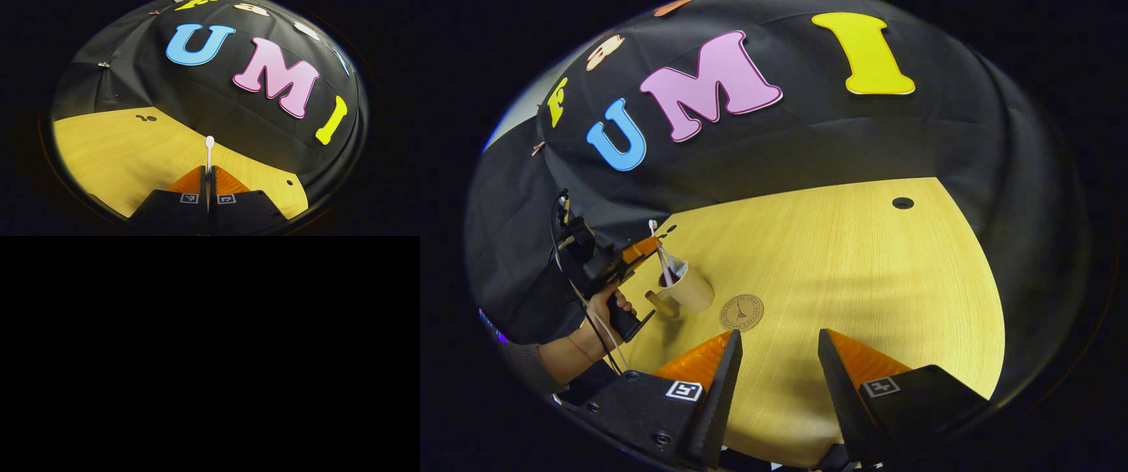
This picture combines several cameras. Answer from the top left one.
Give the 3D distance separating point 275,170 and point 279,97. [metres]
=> About 0.415 m.
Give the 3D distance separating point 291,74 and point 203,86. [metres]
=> About 0.387 m.
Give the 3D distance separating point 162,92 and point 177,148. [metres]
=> About 0.367 m.
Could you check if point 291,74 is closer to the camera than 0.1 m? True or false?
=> False.
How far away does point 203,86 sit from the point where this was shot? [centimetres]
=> About 42.8 cm.
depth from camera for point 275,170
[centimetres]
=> About 42.0 cm.
